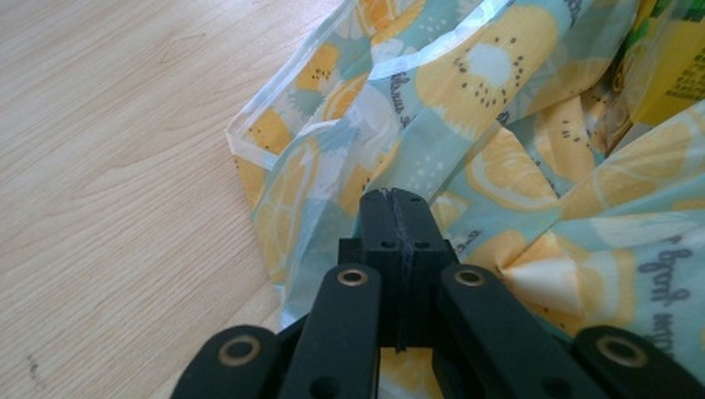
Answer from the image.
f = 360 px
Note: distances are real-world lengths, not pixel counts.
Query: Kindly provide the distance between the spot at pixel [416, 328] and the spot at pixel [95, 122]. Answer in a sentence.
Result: The direct distance between the spot at pixel [416, 328] and the spot at pixel [95, 122] works out to 20.4 centimeters.
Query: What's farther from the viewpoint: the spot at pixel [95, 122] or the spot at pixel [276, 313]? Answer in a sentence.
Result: Of the two, the spot at pixel [95, 122] and the spot at pixel [276, 313], the farther is the spot at pixel [95, 122].
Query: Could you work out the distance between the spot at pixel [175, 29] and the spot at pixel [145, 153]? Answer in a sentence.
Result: The spot at pixel [175, 29] and the spot at pixel [145, 153] are 9.9 centimeters apart.
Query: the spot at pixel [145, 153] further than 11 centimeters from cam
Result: yes
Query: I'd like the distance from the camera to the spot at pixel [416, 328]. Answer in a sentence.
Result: The range from the camera to the spot at pixel [416, 328] is 8.2 centimeters.
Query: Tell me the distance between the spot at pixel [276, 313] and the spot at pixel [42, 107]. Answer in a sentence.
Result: From the spot at pixel [276, 313] to the spot at pixel [42, 107] it is 20.0 centimeters.
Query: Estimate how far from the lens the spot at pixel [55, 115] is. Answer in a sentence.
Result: The spot at pixel [55, 115] has a depth from the camera of 20.2 centimeters.
